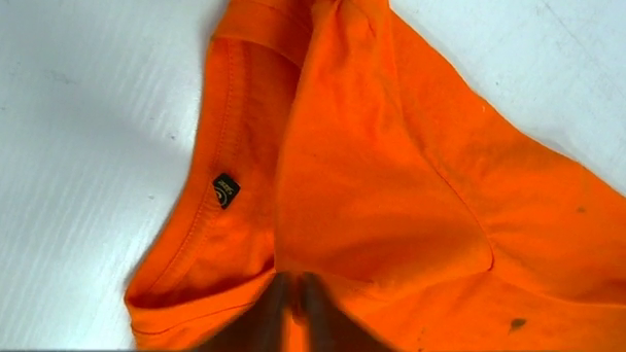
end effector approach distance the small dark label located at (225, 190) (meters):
0.071
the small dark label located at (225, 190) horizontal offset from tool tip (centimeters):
3.7 to the left
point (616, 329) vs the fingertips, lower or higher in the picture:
lower
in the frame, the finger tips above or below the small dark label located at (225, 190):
below
